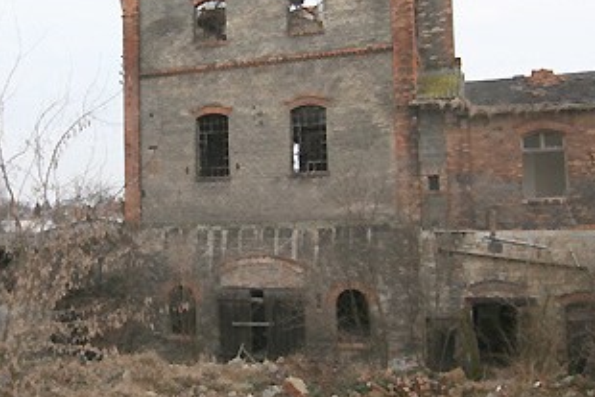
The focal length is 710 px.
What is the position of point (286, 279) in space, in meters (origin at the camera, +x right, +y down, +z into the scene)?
(-0.29, 1.84, 16.47)

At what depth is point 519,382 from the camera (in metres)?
13.6

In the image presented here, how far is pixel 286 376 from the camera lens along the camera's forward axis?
570 inches

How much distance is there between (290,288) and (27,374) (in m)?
7.14

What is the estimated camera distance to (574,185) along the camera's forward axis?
1614cm

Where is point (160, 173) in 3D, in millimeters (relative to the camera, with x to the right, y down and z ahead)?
(-3524, -640, 17810)

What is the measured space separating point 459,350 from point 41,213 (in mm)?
9135

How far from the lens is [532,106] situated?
16081 millimetres

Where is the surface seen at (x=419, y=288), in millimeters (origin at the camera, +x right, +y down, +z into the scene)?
(2529, 1913, 15756)

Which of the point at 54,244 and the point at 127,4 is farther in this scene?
the point at 127,4

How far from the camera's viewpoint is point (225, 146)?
697 inches

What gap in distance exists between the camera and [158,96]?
1802cm

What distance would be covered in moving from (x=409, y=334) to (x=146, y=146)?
7.87 meters

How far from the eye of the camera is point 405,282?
52.0 ft

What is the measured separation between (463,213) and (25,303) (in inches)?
392

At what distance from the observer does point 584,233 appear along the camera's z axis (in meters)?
15.5

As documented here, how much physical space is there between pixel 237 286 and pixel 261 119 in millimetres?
4076

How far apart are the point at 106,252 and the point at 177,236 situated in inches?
77.3

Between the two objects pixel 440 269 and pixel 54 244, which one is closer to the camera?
pixel 54 244

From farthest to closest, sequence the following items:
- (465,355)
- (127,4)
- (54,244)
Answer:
(127,4) > (465,355) > (54,244)

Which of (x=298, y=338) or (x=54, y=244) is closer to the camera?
(x=54, y=244)

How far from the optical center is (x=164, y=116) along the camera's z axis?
58.9 ft

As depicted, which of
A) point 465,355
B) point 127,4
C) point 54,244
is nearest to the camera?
point 54,244
